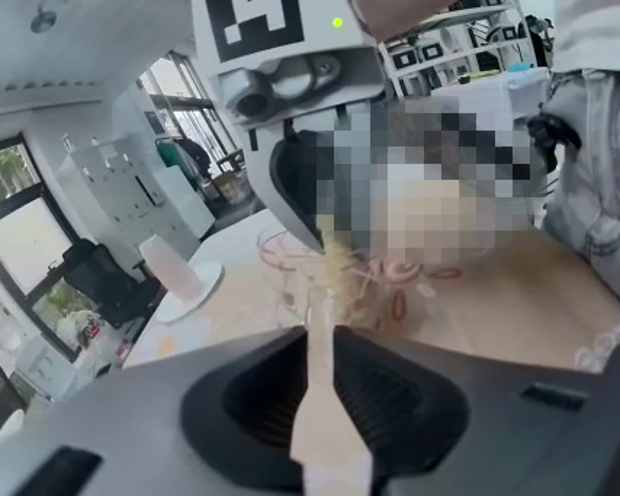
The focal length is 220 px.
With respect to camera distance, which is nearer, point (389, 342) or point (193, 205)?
point (389, 342)

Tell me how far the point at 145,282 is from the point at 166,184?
119.7 centimetres

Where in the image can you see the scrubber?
(333, 270)

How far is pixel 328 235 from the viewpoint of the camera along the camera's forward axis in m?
0.148

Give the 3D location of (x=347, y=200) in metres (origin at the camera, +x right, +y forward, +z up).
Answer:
(0.024, 0.136, 0.030)

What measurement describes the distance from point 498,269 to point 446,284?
5.0cm

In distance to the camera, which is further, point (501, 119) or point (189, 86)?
point (189, 86)

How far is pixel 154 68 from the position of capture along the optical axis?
285.4 centimetres

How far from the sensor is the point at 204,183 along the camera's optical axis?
9.994 ft

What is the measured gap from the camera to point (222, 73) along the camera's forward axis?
0.301 ft

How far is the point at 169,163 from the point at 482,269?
11.073 ft

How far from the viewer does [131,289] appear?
175.2 cm

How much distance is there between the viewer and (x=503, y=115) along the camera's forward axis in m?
0.989

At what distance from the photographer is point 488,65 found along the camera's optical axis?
2201 millimetres

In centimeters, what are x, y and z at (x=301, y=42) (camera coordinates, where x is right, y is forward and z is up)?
(-0.5, 7.2, 9.0)

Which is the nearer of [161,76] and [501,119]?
[501,119]

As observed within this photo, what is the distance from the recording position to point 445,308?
161mm

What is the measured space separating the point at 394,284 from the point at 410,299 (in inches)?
0.97
